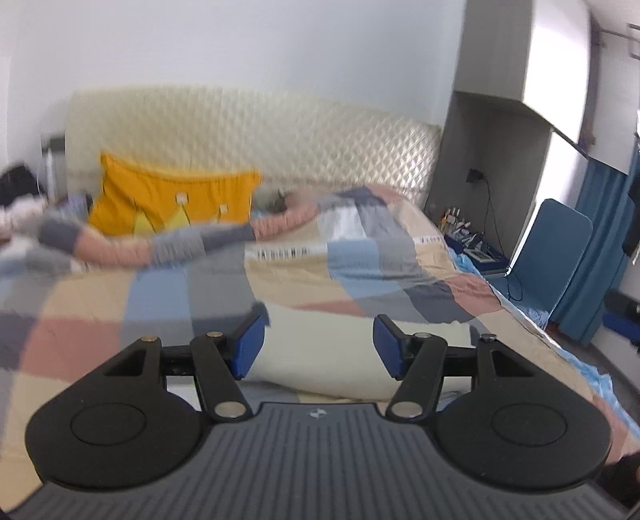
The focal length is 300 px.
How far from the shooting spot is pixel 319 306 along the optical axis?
74.5 cm

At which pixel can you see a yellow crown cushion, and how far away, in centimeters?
(171, 199), 98.2 centimeters

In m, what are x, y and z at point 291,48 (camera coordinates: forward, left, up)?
(1.128, 0.131, 0.907)

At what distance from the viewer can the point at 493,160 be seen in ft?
5.09

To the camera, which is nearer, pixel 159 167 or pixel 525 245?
pixel 159 167

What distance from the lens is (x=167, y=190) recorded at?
989mm

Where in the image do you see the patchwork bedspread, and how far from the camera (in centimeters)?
(119,303), 60.6 centimeters

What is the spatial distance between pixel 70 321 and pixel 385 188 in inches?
49.17

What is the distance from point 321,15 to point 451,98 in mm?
827

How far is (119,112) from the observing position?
919 millimetres

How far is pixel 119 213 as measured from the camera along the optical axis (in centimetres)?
88.0

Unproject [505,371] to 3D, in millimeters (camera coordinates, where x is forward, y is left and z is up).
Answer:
(77, -60, -39)

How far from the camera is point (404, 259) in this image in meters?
0.97

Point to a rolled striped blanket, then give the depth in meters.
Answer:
(159, 244), 0.790 meters

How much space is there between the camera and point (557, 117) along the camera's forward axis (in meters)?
1.09

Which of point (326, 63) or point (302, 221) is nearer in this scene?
point (302, 221)

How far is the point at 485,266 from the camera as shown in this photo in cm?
140.8

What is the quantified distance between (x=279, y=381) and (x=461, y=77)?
1638 millimetres

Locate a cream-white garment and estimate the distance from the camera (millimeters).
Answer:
(327,355), 501 millimeters

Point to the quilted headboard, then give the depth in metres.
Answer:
(248, 132), 1.145 metres

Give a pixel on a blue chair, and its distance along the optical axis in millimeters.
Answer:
[556,256], 1181 millimeters

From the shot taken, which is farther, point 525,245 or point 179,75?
point 525,245

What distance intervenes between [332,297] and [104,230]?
811 millimetres
